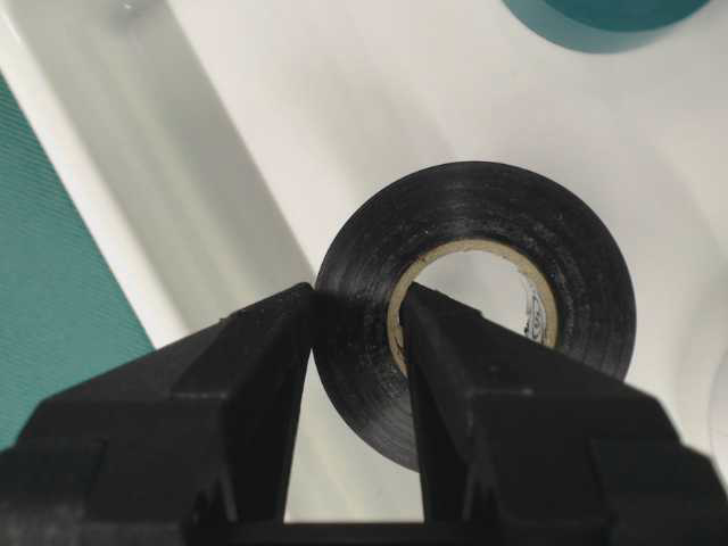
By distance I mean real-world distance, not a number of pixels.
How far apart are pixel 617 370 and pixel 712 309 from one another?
0.284 feet

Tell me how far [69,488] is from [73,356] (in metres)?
0.142

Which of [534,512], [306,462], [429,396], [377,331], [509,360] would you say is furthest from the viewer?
[306,462]

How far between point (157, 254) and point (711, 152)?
158 millimetres

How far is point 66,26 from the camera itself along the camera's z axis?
0.604 ft

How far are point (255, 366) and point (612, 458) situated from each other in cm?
5.2

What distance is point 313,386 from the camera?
0.206 metres

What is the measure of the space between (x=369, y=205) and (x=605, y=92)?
0.328 ft

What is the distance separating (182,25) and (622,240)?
0.140 meters

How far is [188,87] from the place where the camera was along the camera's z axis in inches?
8.17

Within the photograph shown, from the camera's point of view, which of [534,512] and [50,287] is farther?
[50,287]

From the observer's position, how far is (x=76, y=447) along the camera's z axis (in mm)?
80

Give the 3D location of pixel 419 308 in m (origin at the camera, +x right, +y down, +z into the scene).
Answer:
(0.011, 0.005, 0.136)

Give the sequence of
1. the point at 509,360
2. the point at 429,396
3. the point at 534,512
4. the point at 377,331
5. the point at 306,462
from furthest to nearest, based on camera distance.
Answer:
the point at 306,462 > the point at 377,331 > the point at 429,396 > the point at 509,360 > the point at 534,512

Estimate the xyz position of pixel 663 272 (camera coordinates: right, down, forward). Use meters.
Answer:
(0.089, -0.003, 0.216)

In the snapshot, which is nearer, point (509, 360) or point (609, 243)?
point (509, 360)

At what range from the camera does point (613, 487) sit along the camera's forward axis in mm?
77

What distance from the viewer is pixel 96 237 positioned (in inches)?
6.74

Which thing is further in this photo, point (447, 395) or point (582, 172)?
point (582, 172)

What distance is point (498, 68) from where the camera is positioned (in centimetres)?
21.2

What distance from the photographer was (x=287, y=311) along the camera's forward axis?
0.136 metres

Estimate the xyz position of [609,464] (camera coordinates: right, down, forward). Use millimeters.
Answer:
(26, 19, 78)

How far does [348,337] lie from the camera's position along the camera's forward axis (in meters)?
0.153
